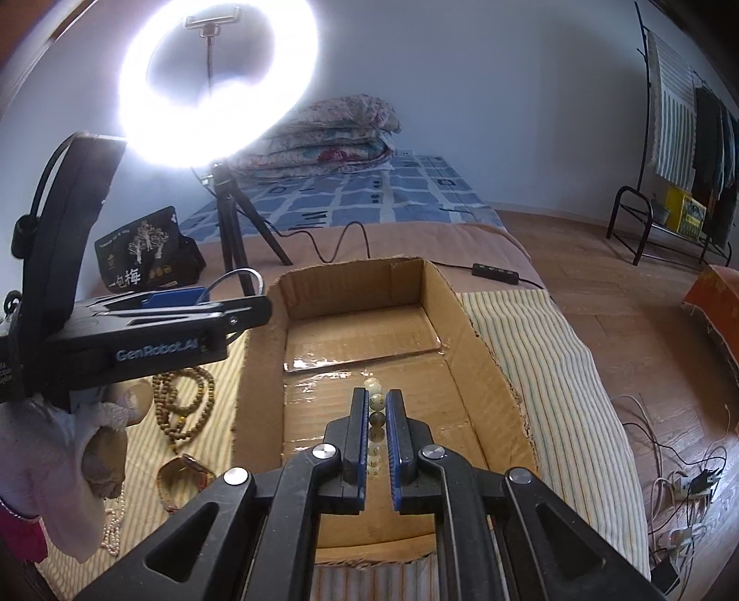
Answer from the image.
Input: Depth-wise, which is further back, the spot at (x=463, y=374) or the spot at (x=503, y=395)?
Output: The spot at (x=463, y=374) lies farther out.
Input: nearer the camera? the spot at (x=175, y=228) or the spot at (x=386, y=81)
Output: I'd say the spot at (x=175, y=228).
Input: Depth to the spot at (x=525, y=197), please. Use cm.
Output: 143.5 cm, roughly.
